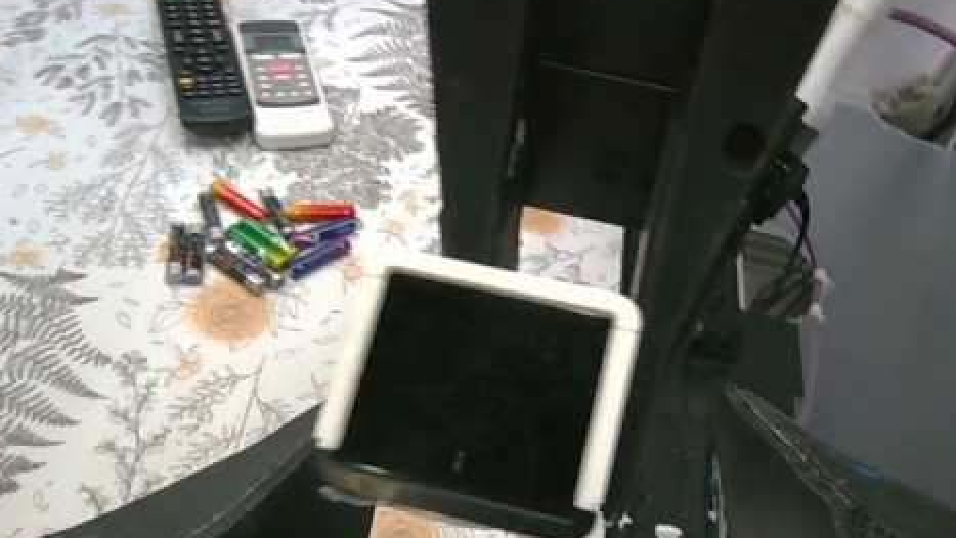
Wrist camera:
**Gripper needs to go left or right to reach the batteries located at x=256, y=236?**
The answer is left.

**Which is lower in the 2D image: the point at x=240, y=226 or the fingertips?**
In the 2D image, the fingertips appear lower than the point at x=240, y=226.

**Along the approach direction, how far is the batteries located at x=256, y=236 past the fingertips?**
0.269 m ahead.

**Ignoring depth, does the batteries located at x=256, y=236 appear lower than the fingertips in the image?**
No.

